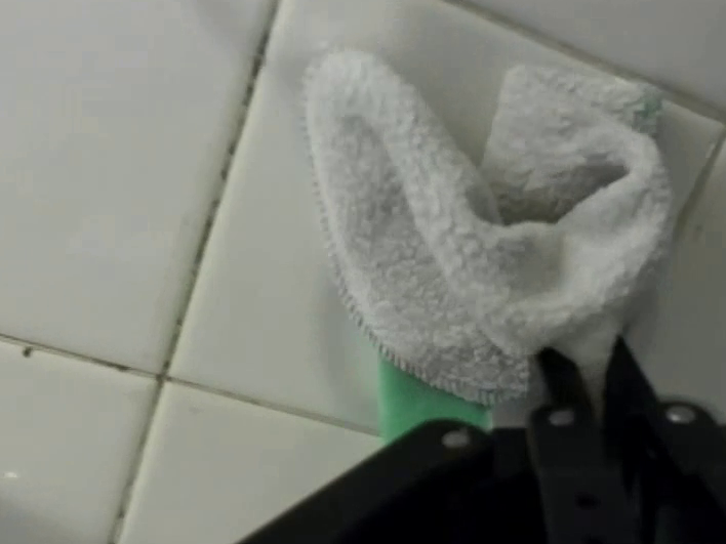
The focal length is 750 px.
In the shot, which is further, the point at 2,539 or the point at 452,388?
the point at 2,539

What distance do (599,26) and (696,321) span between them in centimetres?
8.5

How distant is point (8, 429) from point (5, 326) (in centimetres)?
3.0

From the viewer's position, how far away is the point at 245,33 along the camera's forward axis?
16.8 centimetres

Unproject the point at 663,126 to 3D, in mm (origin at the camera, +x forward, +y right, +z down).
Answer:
(178, 74, -36)

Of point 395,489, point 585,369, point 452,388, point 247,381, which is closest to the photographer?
point 395,489

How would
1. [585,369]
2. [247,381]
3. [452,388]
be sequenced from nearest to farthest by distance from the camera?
[585,369]
[452,388]
[247,381]

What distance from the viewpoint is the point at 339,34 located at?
0.169 metres

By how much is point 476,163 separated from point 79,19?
0.091 metres

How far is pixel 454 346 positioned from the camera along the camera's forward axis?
0.170 meters

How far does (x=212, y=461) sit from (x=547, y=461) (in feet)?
0.402

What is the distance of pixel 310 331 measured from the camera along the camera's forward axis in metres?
0.196

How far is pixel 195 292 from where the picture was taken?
0.625ft

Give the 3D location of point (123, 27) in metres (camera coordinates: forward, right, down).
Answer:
(0.168, -0.050, -0.052)

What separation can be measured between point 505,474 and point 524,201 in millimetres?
79

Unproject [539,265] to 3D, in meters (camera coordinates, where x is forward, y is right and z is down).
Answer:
(0.160, 0.038, -0.001)

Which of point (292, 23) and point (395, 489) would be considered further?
point (292, 23)

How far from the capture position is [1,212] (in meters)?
0.182

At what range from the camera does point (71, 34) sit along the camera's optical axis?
6.62 inches

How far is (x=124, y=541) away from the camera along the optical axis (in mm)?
218

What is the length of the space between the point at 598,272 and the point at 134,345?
115mm

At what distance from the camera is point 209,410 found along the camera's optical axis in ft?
0.667

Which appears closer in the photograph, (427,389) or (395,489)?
(395,489)
